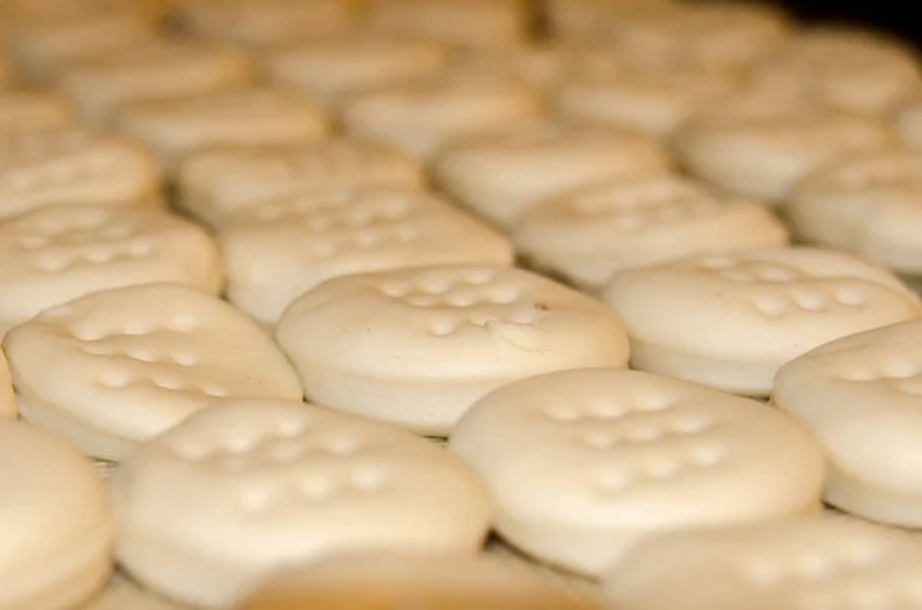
Q1. What's the depth to the cookie seen at x=285, y=498?
A1. ~12.6 inches.

Q2. What's the depth to the round cookie seen at x=630, y=461?
A2. ~13.1 inches.

Q3. how long the cookie seen at x=285, y=498 is?
A3. ~2.4 inches.

Q4. Can you estimate how long the round cookie seen at x=630, y=461 is?
A4. ~2.5 inches.

